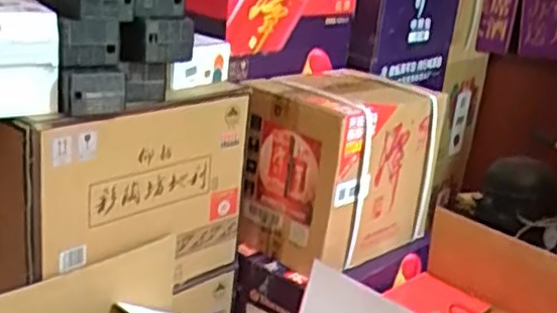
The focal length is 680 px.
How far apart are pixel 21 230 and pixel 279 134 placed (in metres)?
0.420

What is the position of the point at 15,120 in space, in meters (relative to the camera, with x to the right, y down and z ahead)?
(-0.312, -0.043, 0.805)

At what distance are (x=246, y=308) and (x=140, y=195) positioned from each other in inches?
13.14

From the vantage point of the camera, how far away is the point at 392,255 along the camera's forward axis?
1.221 meters

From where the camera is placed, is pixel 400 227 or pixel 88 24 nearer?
pixel 88 24

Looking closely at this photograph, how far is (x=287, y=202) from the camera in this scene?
1141 mm

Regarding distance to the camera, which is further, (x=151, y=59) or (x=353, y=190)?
(x=353, y=190)

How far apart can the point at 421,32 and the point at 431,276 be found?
50.9 cm

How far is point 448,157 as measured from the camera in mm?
1846

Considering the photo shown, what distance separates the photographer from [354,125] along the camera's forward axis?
1039 millimetres

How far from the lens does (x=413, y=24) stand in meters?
1.401

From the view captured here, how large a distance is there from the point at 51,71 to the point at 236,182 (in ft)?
1.212

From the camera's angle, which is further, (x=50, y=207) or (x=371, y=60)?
(x=371, y=60)

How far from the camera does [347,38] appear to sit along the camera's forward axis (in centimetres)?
132.3

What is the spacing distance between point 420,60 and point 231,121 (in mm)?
575

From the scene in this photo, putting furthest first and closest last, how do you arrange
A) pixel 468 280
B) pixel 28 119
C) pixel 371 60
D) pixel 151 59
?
pixel 371 60 > pixel 468 280 > pixel 151 59 > pixel 28 119

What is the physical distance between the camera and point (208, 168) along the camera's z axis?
1057 mm

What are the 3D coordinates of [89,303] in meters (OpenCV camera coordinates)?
(-0.260, 0.202, 0.936)

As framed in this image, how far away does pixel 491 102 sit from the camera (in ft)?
6.066

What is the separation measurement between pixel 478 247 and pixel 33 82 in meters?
0.781

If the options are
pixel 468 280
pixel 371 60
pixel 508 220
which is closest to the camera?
pixel 468 280

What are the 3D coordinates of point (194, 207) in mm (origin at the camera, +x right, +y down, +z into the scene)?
(-132, 80, 1067)

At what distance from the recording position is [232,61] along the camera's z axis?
1.120 m
